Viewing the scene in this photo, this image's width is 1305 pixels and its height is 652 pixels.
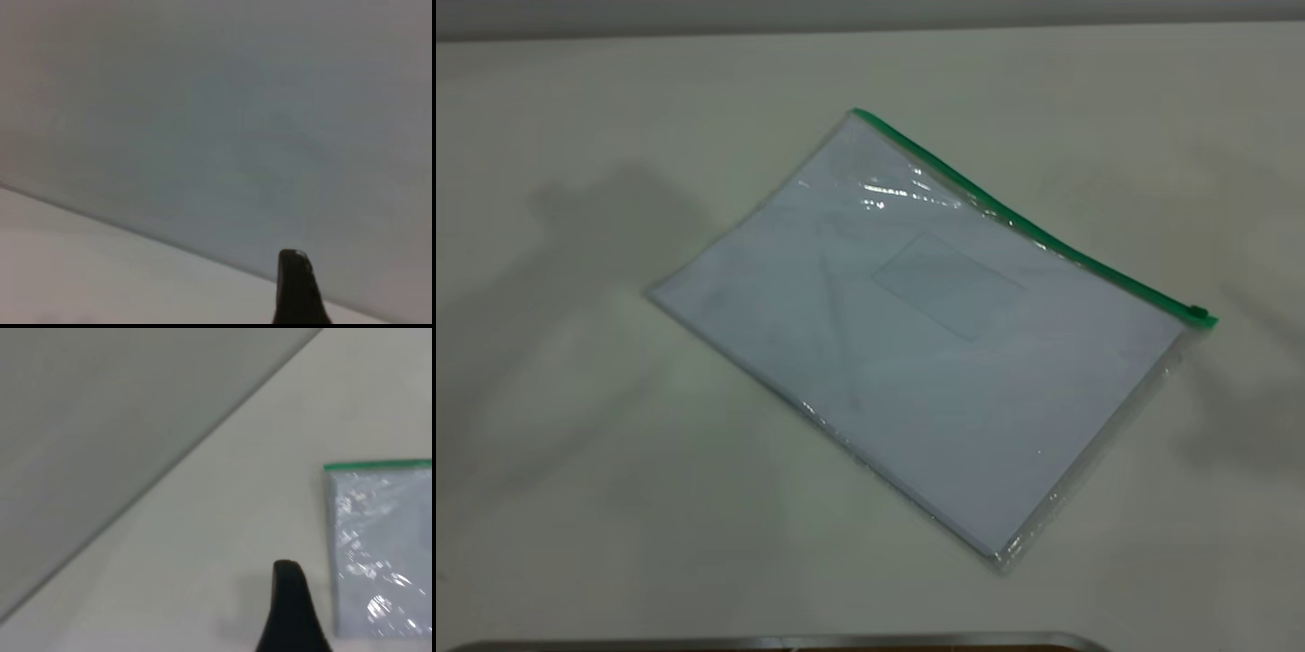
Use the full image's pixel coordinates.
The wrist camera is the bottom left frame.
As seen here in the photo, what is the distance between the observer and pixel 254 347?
0.581 meters

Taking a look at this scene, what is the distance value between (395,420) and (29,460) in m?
0.488

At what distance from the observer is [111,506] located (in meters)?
0.625

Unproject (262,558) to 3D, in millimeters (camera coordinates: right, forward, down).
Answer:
(59, 585, 90)

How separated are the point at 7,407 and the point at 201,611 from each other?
35.6cm

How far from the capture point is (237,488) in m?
0.618

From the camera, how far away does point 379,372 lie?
622 mm

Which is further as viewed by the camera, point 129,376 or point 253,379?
point 253,379

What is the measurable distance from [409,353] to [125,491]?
0.471 m

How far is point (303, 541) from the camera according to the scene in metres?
0.580

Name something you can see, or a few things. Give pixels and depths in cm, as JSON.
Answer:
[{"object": "bag", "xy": [381, 544], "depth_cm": 55.7}]

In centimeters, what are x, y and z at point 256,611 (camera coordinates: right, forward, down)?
(5.0, 57.0, 16.1)

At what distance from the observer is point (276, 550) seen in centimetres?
58.4

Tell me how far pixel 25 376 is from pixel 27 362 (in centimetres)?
1.4

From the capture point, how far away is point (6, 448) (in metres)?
0.422

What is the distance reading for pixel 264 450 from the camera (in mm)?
625

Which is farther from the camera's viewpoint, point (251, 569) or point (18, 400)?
point (251, 569)

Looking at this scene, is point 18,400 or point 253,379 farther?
point 253,379
